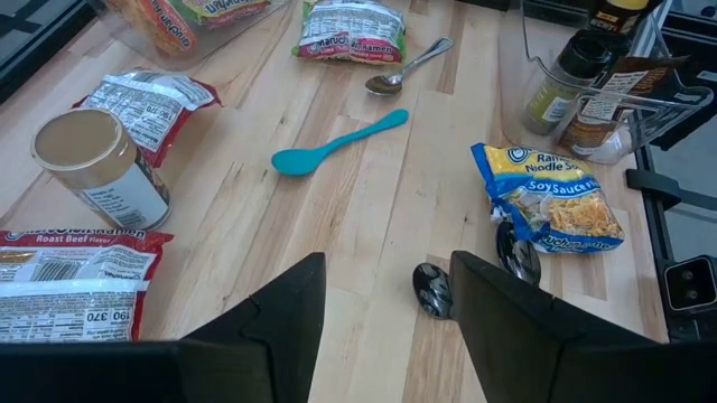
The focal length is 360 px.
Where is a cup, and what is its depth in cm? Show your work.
Position in the image: (99, 168)
Edges: (81, 200), (132, 139)
Size in pixels = sqrt((132 - 81)^2 + (200 - 139)^2) = 80 px
Physical size ≈ 6.0 cm
Distance = focal length * physical size / size in pixels = 360 * 6.0 / 80 = 27.0 cm
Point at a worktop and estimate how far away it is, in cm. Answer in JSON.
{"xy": [337, 213], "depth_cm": 36.8}
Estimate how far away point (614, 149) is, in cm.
41.8
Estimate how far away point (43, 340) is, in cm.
25.1
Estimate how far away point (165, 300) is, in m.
0.311
